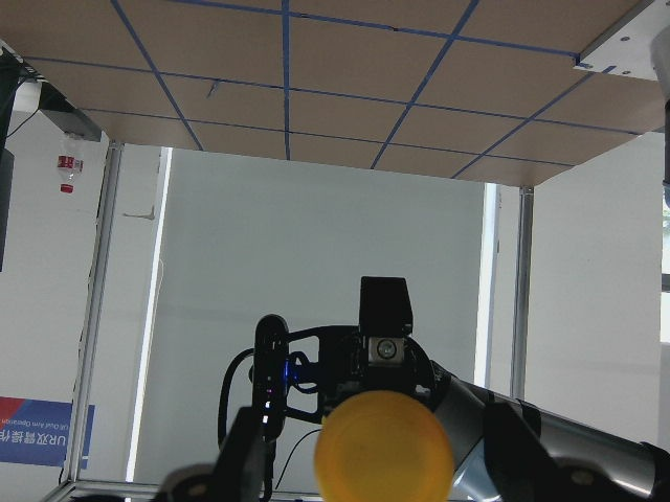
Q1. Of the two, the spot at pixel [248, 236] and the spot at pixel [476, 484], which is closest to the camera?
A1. spot at pixel [476, 484]

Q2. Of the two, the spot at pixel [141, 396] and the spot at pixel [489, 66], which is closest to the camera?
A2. spot at pixel [489, 66]

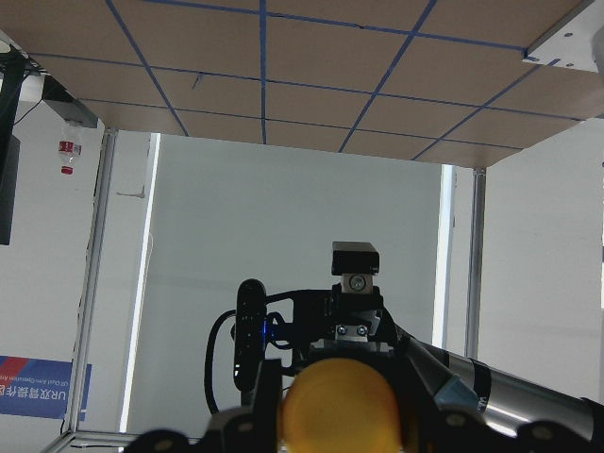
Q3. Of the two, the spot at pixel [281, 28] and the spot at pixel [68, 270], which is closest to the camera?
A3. spot at pixel [281, 28]

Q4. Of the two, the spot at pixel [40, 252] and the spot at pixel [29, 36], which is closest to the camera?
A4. spot at pixel [29, 36]

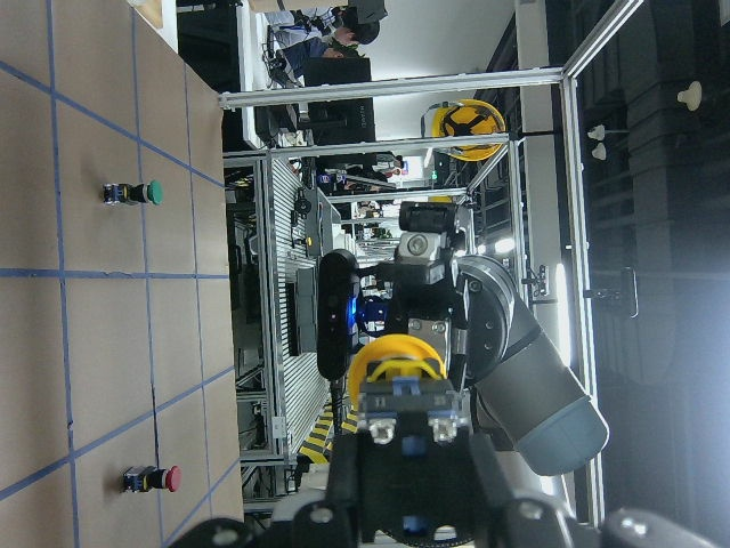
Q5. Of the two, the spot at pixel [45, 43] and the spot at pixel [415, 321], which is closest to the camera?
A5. spot at pixel [415, 321]

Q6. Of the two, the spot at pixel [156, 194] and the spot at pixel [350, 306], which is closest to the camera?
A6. spot at pixel [350, 306]

